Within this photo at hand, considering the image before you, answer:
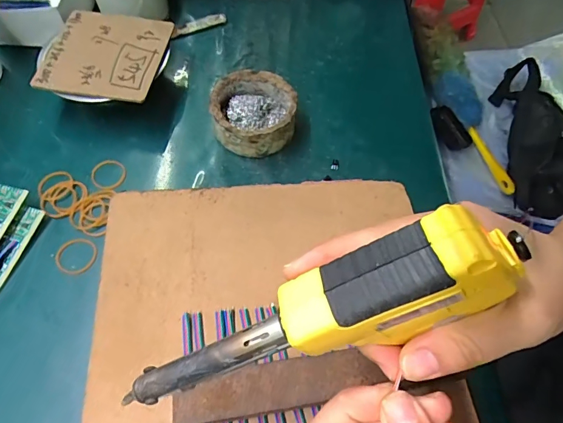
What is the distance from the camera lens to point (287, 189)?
35.5 cm

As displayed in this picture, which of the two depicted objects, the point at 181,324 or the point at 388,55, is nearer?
the point at 181,324

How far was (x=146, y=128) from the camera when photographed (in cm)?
41.6

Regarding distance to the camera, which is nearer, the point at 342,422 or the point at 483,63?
the point at 342,422

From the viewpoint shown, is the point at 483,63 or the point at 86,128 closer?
the point at 86,128

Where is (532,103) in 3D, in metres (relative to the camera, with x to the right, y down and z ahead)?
(0.575, -0.246, 0.903)

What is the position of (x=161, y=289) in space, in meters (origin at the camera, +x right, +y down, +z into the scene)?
(-0.093, 0.060, 0.305)

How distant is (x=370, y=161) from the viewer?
39.6cm

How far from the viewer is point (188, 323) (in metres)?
0.291

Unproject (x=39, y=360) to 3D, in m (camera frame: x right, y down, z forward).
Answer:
(-0.179, 0.111, 0.293)

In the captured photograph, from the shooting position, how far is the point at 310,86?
0.454 metres

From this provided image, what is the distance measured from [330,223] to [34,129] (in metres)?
0.322

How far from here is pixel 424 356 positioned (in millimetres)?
165

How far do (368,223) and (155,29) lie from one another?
310 millimetres

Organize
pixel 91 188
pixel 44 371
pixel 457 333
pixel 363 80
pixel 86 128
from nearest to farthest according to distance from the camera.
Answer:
pixel 457 333, pixel 44 371, pixel 91 188, pixel 86 128, pixel 363 80

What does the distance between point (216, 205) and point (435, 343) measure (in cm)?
22.5

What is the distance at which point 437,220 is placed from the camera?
0.140 metres

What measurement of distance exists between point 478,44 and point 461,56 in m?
1.161

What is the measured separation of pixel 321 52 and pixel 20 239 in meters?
0.374

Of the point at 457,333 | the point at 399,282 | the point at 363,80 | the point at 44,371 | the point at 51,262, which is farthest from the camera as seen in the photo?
the point at 363,80

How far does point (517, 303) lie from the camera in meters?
0.159

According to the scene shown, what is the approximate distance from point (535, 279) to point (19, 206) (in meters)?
0.381

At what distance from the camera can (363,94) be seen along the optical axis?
1.559ft
